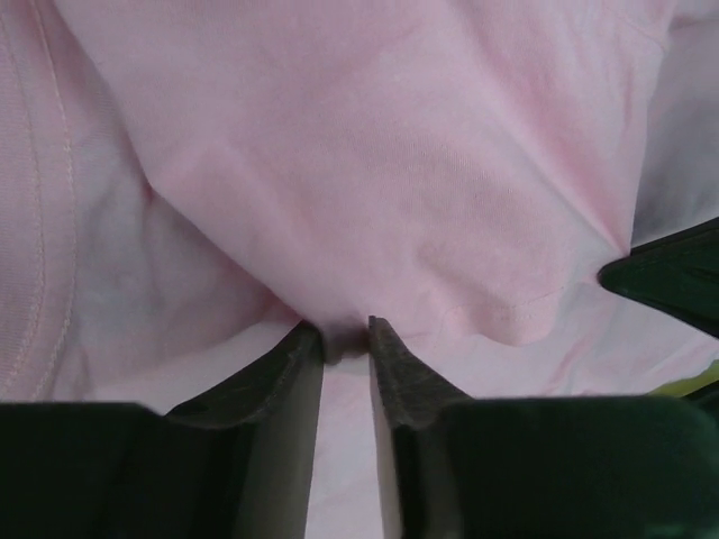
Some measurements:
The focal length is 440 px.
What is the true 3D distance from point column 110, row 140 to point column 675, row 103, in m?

roughly 0.24 m

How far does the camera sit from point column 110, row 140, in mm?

I'd say 113 mm.

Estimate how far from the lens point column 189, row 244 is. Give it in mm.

Point column 189, row 244 sits about 132 mm away.

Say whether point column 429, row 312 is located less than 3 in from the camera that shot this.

nope

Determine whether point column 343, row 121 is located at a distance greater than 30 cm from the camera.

nope

